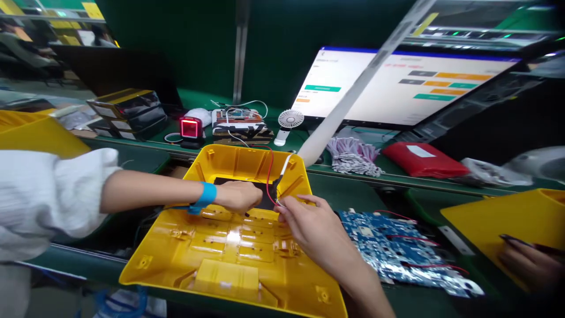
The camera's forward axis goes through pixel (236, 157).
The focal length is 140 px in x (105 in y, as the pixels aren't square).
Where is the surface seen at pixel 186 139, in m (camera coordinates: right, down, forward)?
(-0.209, -0.098, 0.578)

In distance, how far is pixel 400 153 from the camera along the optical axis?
533 millimetres

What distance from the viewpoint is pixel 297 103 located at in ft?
1.85

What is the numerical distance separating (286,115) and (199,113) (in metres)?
0.40

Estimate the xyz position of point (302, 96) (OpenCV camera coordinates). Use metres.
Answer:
(0.253, -0.316, 0.539)

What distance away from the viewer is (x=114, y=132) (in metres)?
0.56

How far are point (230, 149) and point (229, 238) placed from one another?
10.87 inches

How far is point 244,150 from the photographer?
0.35 m

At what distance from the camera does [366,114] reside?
59.3 centimetres

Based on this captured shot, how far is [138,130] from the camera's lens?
0.54 m

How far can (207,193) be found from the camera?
179mm

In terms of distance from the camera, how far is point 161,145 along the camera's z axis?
0.57m

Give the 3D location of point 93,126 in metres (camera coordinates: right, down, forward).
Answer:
(-0.564, -0.162, 0.547)

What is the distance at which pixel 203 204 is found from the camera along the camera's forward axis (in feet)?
0.60

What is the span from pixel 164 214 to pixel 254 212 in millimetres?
236
